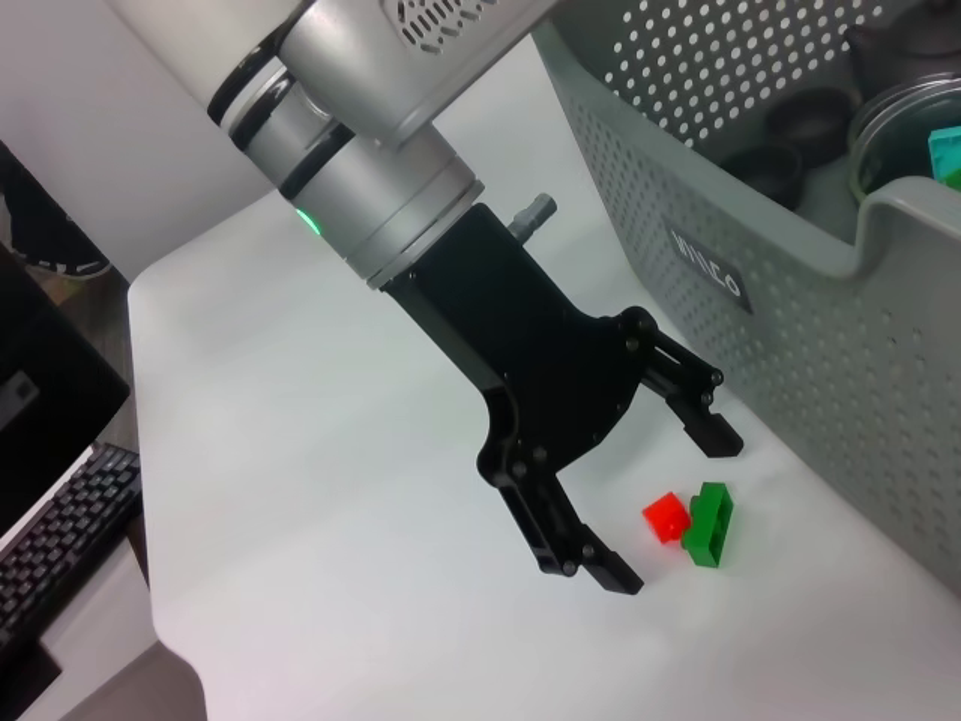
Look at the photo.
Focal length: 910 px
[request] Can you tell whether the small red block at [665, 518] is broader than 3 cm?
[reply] No.
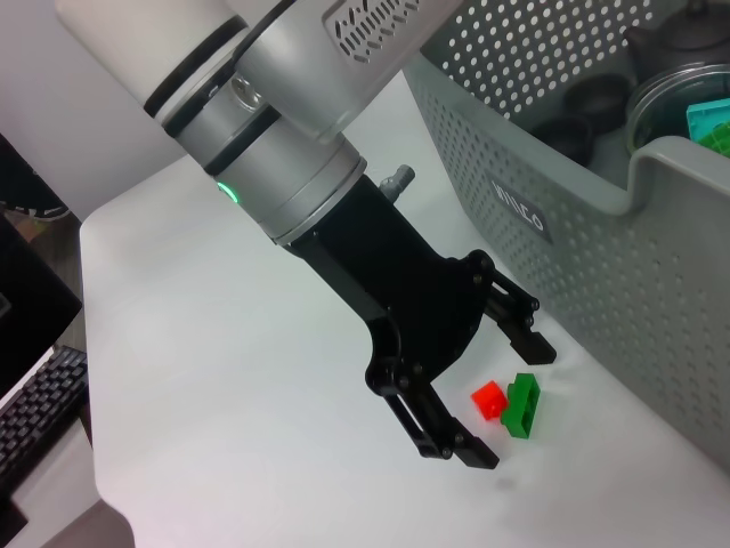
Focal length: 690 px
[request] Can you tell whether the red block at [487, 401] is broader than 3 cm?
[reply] No.
